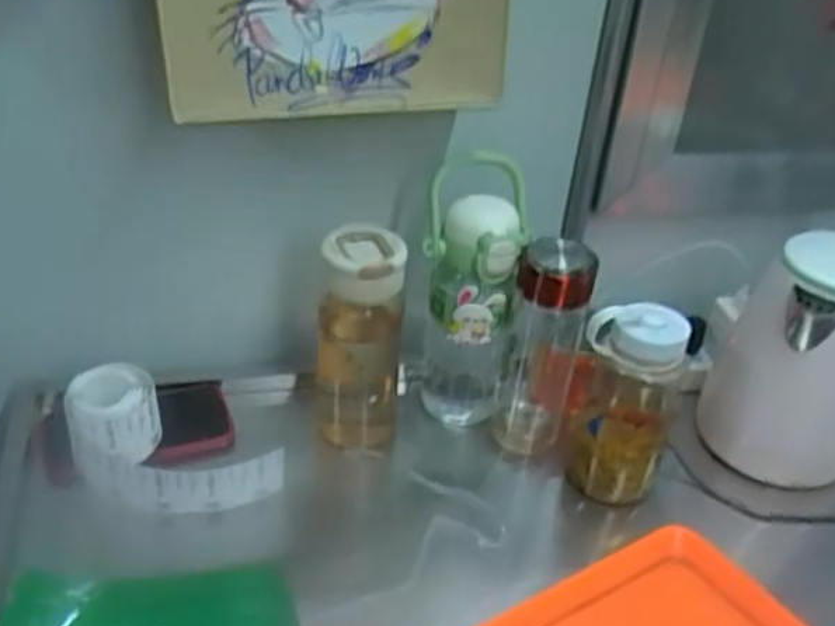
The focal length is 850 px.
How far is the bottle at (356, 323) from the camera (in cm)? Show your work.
Edge pixels: (366, 223), (354, 450)
True size ~ 20.3 cm
Size in the image = sqrt((366 - 354)**2 + (450 - 223)**2) = 227 px
Depth = focal length * true size / size in the image = 850 * 20.3 / 227 = 76.0 cm
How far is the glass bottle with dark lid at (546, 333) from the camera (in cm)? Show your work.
Edge pixels: (564, 238), (519, 457)
True size ~ 20.4 cm
Size in the image = sqrt((564 - 519)**2 + (457 - 238)**2) = 224 px
Depth = focal length * true size / size in the image = 850 * 20.4 / 224 = 77.4 cm
